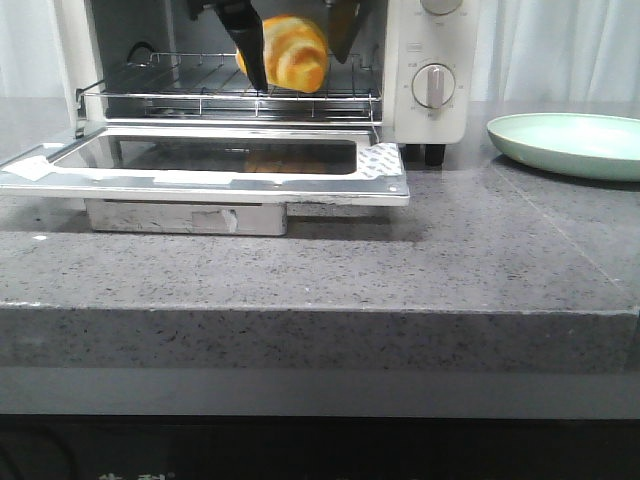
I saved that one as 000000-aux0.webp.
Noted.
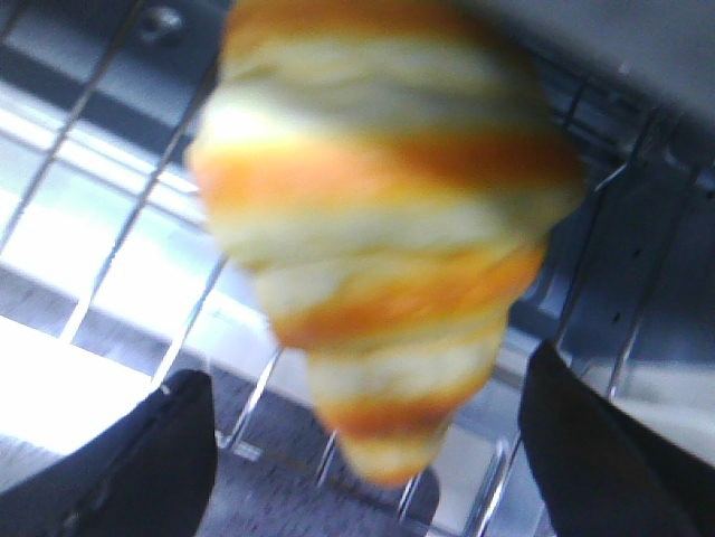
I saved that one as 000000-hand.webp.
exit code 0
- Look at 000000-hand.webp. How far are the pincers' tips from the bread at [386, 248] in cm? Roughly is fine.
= 4
